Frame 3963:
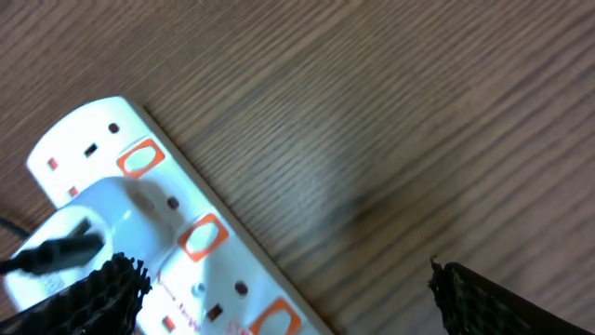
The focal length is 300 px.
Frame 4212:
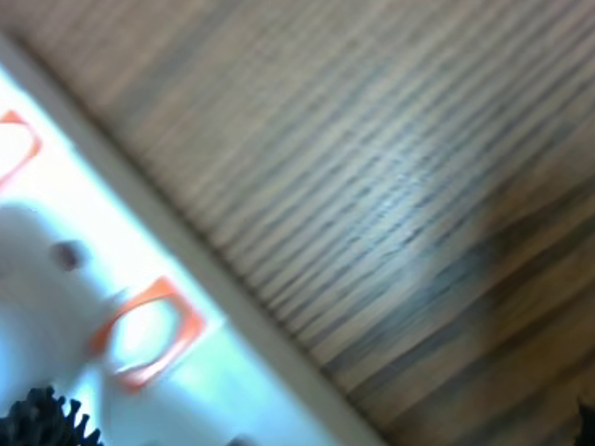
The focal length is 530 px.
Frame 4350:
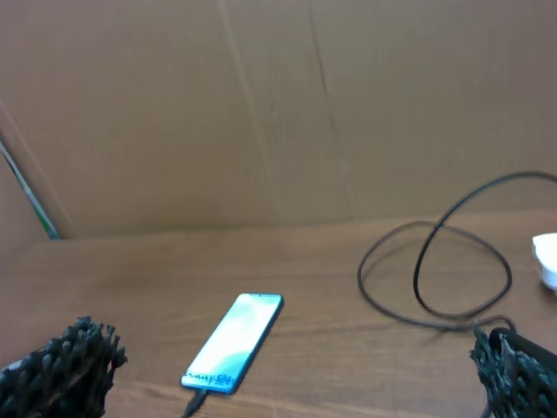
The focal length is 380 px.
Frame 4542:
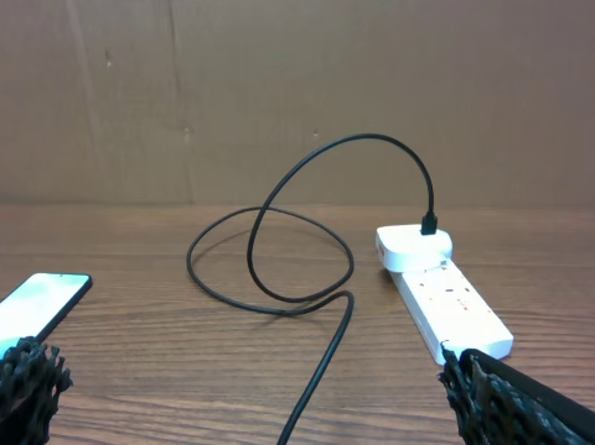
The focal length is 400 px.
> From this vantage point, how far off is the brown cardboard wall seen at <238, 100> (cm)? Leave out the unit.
56.1
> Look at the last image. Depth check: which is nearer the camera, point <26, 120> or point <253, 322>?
point <253, 322>
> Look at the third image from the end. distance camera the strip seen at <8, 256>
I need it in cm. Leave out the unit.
10.3
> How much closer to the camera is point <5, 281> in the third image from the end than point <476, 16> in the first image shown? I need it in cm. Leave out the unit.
6.9
